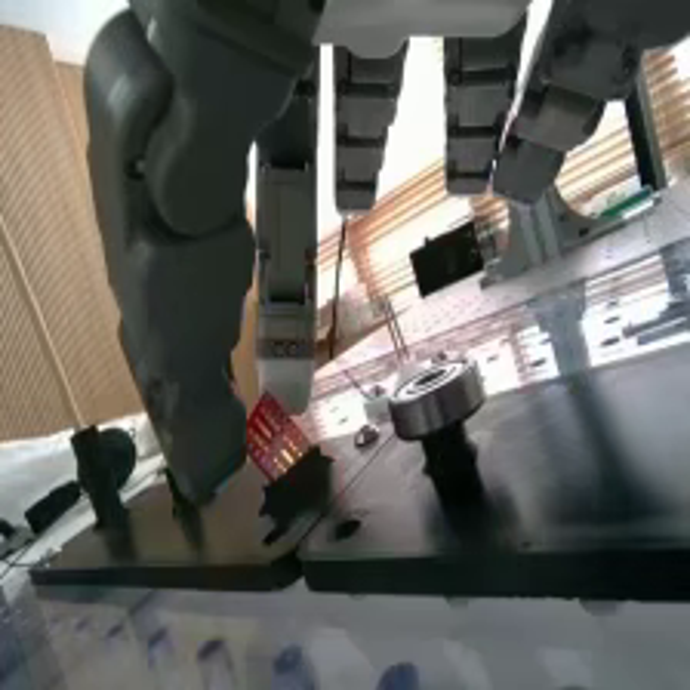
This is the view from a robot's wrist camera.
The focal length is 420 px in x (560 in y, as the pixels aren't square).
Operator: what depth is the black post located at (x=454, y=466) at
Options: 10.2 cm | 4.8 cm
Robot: 10.2 cm
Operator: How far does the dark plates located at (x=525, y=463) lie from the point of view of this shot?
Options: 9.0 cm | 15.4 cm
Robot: 9.0 cm
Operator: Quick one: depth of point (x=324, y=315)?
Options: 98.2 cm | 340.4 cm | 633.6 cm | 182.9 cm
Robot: 340.4 cm
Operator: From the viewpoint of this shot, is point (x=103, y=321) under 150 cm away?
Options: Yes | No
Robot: No
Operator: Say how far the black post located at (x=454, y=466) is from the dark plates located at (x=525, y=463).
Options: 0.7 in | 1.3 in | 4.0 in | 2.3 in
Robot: 0.7 in
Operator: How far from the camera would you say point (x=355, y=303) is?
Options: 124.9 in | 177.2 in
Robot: 124.9 in
